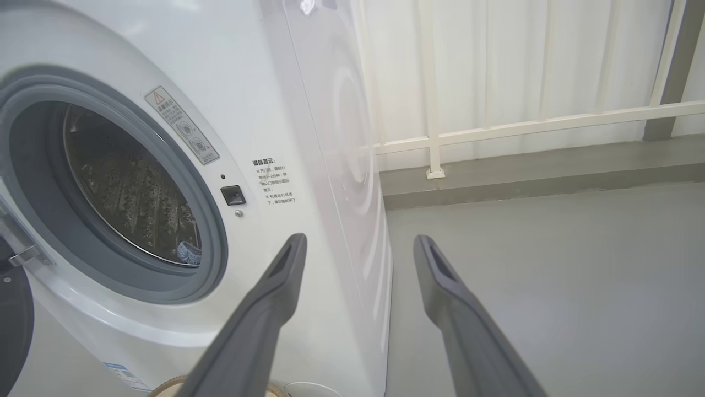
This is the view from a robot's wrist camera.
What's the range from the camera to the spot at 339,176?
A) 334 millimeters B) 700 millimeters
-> A
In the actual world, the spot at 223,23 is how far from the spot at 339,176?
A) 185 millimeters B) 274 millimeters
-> A
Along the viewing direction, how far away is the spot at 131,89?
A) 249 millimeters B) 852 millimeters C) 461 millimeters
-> A
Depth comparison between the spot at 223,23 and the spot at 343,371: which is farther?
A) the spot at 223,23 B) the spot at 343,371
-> B
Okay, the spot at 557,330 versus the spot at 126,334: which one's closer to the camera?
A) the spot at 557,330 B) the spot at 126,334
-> B
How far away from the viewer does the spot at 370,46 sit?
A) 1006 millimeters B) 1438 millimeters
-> A
